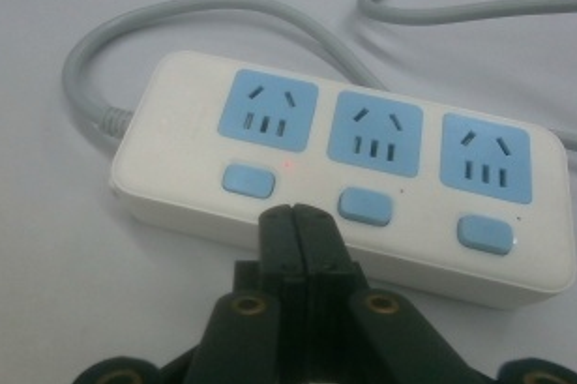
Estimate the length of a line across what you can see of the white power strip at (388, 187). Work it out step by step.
Real size ≈ 16.5 cm
Endpoints: (129, 128), (571, 229)
Size in the image = √((571 − 129)² + (229 − 128)²) = 453 px
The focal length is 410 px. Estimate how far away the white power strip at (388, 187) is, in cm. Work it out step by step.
Distance from the camera = focal length × real size / size in the image = 410 × 16.5 / 453 = 14.9 cm
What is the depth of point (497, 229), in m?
0.140
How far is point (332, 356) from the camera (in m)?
0.079
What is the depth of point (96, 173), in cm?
17.8
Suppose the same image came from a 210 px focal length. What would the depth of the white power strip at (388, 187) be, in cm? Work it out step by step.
Distance from the camera = focal length × real size / size in the image = 210 × 16.5 / 453 = 7.6 cm
